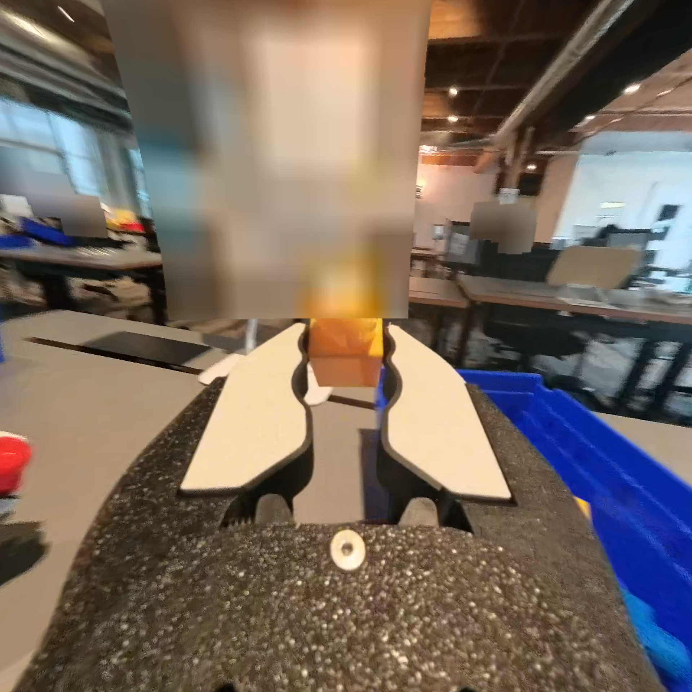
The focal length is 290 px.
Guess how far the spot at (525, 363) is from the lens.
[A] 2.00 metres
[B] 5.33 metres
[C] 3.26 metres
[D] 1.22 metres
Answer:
A
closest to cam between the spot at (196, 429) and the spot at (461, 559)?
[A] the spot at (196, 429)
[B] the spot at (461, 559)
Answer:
B
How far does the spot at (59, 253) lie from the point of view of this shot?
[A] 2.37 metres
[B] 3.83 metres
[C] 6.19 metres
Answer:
A
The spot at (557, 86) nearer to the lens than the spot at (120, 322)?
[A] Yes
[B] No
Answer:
B
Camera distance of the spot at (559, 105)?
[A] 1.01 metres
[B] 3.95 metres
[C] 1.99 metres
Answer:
B
